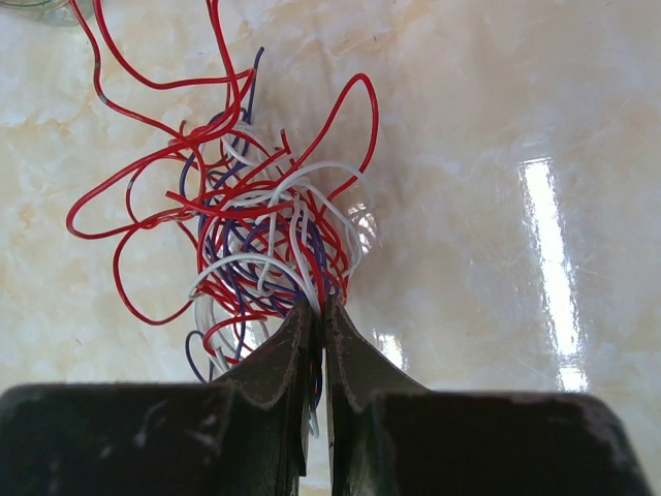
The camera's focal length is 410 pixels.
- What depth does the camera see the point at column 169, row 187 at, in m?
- About 0.216m
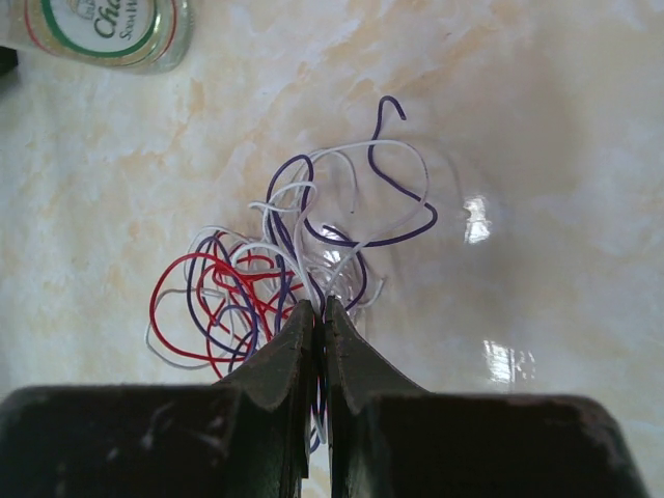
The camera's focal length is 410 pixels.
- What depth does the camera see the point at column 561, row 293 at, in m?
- About 0.155m
